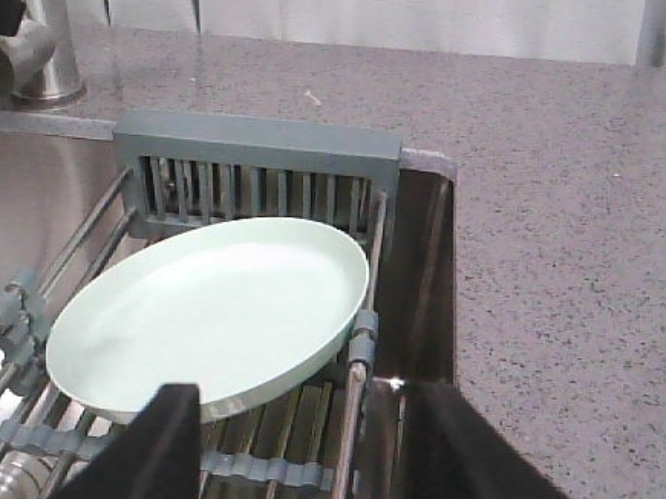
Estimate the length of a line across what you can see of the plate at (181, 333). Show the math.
Actual size ≈ 17.5 cm
Opposite edges: (50, 377), (368, 271)
Size in the image = √((368 − 50)² + (377 − 271)²) = 335 px
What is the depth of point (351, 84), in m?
0.586
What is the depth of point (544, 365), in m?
0.338
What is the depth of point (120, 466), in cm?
8.8
